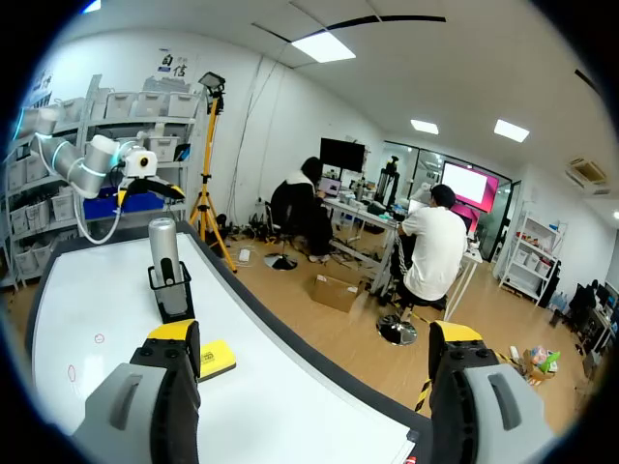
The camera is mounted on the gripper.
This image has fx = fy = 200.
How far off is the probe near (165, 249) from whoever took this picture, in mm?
244 mm
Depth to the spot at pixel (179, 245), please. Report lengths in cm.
57.8 cm
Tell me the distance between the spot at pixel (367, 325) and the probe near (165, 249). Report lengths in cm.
158.1 cm
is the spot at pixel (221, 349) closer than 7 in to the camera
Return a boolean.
False
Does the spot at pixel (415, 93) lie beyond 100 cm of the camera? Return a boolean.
True
